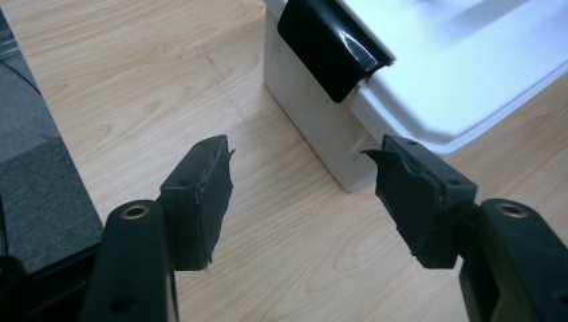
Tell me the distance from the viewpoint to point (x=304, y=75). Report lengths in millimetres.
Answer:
229mm.
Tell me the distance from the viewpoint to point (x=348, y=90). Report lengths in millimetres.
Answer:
164mm.
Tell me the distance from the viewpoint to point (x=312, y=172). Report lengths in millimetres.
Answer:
288mm.
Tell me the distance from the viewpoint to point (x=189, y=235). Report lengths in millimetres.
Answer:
80mm.
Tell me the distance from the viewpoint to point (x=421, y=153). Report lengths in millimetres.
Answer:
94mm.
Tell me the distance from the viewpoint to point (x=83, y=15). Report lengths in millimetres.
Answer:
325mm.
